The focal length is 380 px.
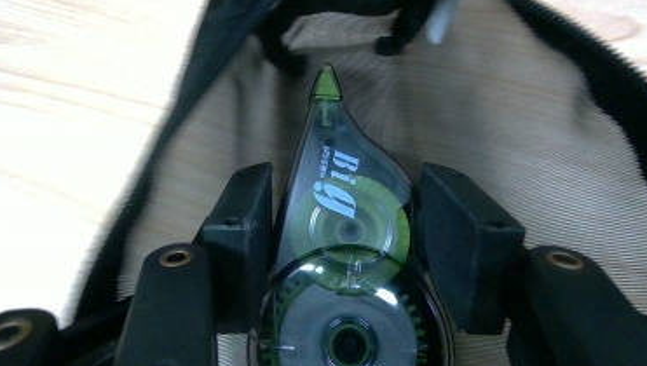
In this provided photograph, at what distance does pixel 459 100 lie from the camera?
0.15 m

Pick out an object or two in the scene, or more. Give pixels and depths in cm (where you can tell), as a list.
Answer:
- open black pouch (541, 135): 14.6 cm
- clear correction tape dispenser (349, 257)

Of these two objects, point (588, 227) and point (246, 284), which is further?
point (588, 227)

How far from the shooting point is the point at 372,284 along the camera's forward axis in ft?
0.29

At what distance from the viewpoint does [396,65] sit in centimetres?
15.8

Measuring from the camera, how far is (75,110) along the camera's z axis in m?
0.16

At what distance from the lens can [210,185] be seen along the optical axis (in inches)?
5.89

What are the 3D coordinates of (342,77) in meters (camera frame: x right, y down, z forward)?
(0.008, -0.044, 0.158)

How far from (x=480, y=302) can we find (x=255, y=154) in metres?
0.10

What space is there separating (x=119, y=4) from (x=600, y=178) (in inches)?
8.66

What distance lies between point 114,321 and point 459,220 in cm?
6.9

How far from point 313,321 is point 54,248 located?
122mm

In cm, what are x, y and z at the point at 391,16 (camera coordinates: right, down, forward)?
(2.9, -7.2, 16.4)

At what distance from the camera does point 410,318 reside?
8.6 cm

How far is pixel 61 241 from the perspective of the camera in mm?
147

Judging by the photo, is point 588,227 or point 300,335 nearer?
point 300,335

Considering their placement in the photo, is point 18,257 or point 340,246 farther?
point 18,257

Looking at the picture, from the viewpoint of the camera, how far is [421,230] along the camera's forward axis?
0.10 metres
